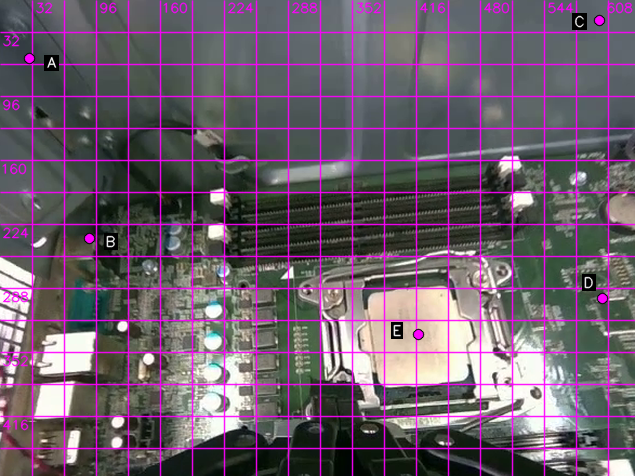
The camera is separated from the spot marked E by 8 inches.
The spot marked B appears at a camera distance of 8 inches.
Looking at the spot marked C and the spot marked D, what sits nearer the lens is the spot marked C.
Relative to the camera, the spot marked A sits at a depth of 6 inches.
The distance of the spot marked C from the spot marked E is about 6 inches.
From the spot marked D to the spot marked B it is 10 inches.
